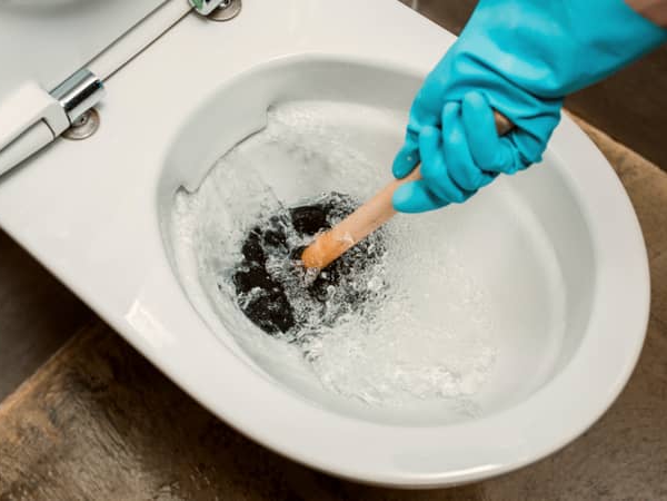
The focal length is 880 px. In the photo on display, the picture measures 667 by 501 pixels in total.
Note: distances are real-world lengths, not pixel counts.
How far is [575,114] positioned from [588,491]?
536 millimetres

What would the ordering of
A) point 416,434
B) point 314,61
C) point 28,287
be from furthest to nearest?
point 28,287 > point 314,61 > point 416,434

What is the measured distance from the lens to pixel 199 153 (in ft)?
2.62

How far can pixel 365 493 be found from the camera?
1.03m

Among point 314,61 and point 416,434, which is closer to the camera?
point 416,434

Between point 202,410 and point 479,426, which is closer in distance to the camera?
point 479,426

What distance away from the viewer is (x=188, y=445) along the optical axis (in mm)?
1065

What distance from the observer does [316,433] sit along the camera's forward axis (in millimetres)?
633

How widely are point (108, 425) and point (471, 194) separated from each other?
0.61m

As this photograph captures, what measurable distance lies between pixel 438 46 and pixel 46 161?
0.36m

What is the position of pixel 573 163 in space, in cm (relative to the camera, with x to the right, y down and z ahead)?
(21, -8, 75)

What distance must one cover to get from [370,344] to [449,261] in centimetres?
12

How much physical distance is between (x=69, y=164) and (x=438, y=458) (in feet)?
1.22

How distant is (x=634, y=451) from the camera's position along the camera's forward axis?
1.06 m

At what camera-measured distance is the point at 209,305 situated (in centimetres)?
73

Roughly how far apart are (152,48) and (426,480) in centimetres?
44

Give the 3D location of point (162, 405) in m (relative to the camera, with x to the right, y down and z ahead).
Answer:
(-0.21, 0.19, 1.09)

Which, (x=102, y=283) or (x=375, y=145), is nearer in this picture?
(x=102, y=283)

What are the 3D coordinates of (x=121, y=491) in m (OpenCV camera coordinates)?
(-0.25, 0.28, 1.03)

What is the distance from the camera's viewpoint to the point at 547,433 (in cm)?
64

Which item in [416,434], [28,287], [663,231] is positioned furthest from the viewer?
[663,231]

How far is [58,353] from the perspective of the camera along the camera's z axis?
1119mm

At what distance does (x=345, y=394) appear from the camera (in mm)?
746
